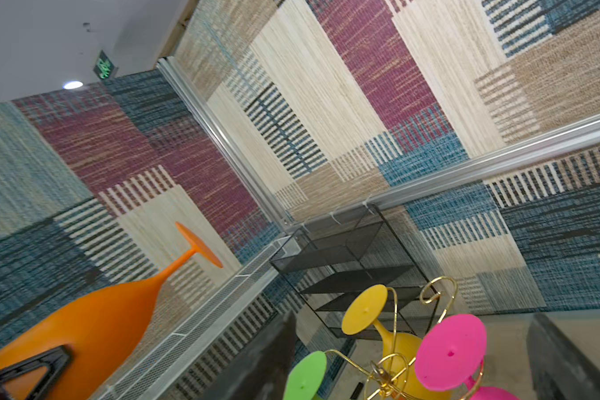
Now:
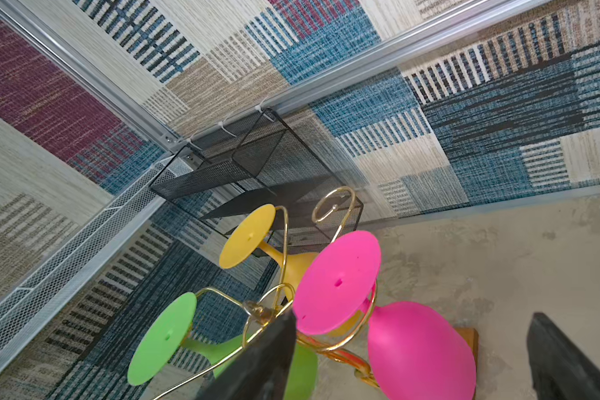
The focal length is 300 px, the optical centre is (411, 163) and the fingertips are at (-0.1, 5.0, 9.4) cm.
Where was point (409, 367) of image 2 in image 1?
out of view
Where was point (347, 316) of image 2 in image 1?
[462, 380]
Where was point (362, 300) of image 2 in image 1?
[473, 371]
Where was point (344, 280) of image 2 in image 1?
[456, 352]
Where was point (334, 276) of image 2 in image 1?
[446, 348]
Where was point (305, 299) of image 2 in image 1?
[424, 363]
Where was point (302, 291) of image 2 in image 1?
[421, 357]
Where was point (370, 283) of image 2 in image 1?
[479, 358]
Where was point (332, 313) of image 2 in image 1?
[449, 376]
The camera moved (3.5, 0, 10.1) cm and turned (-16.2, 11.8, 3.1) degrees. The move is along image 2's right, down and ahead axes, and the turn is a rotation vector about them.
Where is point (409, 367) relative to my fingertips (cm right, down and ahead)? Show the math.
Same point in image 1: out of view, so can't triangulate
Depth by eye: about 23.5 cm
Right of the camera: about -0.1 cm
Down from the camera: about 15.0 cm
Offset = (right, down, depth) - fingertips = (-0.1, 15.0, 23.5) - (-0.1, 5.0, 9.4) = (0.0, 10.0, 14.1) cm
Would the fingertips close on that exact spot? no
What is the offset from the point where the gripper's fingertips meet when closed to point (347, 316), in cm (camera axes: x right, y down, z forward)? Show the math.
Same point in image 1: (462, 380)
Lens distortion: small
With the camera's turn undone = (462, 380) rotated by (16.2, -11.8, -3.1) degrees = (404, 267)
Shift in x = 404 - 347 = 57 px
Pixels from centre = 404 - 411 = -7 px
Depth = (focal length * move right - pixels from centre * move ahead) / shift = (300 * 3.5 - (-7) * 10.1) / 57 = (1050 - (-70.7)) / 57 = 1120.7 / 57 = 19.7 cm
Right of the camera: about -4.1 cm
Down from the camera: about 9.4 cm
Offset = (right, down, depth) - fingertips = (-4.1, 9.4, 19.7) - (-0.1, 5.0, 9.4) = (-4.0, 4.4, 10.3) cm
Would the fingertips close on that exact spot? no
